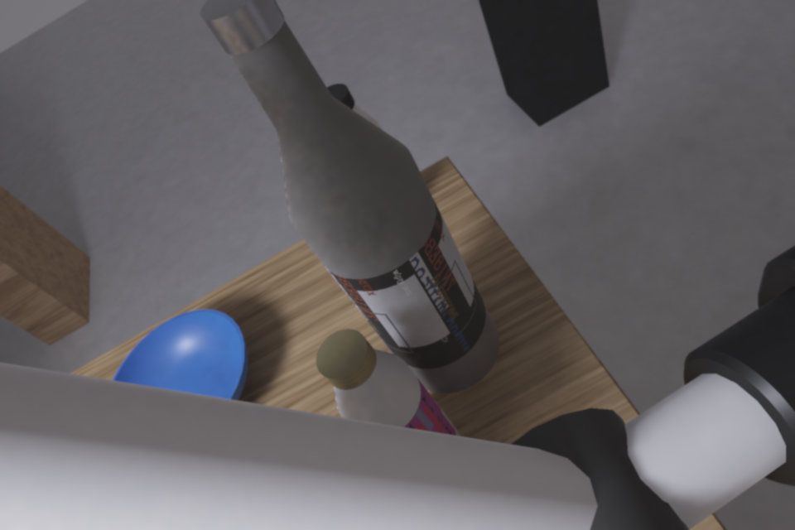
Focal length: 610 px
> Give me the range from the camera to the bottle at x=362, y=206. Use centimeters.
~30.4 centimeters
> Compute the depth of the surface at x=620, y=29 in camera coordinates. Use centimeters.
~186.6 centimeters
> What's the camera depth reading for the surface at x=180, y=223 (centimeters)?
~213.3 centimeters
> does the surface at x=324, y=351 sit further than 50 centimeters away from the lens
no
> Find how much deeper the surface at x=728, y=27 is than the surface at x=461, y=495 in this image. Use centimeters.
~151.2 centimeters
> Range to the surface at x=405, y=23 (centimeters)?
~236.9 centimeters
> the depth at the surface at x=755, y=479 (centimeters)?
~22.2 centimeters
